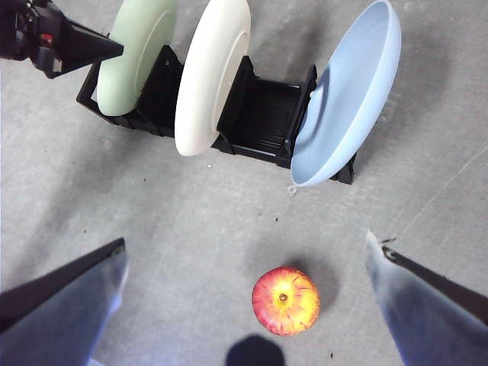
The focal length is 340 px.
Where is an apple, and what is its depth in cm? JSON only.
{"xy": [285, 295], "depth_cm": 35.8}
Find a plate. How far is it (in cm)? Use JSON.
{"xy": [219, 46], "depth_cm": 32.8}
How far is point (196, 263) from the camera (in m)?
0.459
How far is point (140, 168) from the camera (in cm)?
53.2
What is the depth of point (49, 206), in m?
0.565
